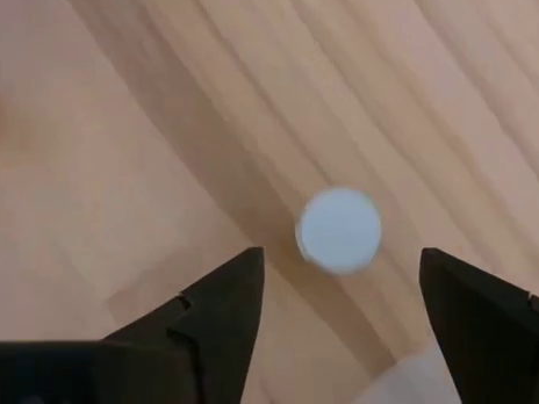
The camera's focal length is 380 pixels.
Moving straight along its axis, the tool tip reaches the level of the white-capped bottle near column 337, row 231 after 1.0 cm.
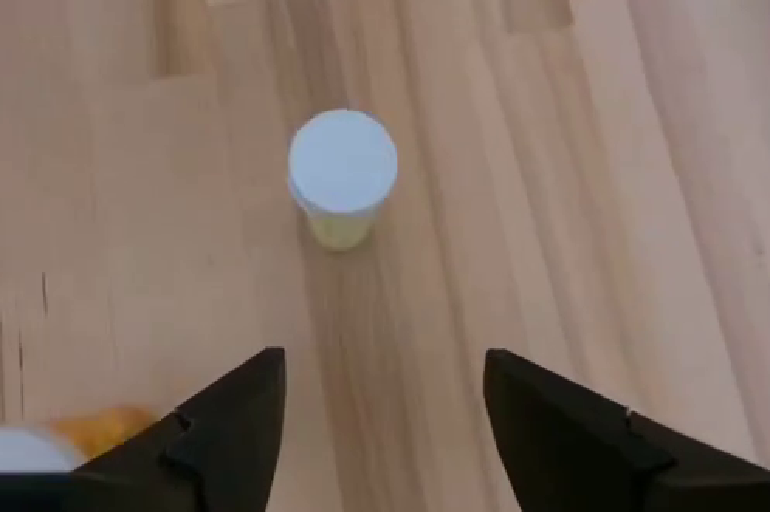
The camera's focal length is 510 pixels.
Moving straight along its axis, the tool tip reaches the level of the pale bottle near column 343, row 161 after 3.0 cm.
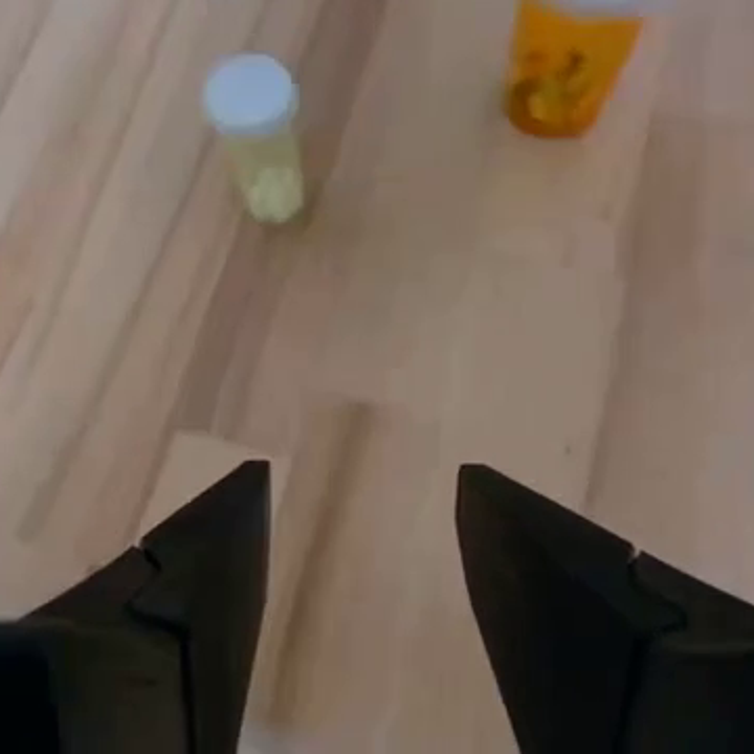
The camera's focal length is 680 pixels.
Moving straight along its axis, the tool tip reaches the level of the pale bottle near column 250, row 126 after 11.7 cm.
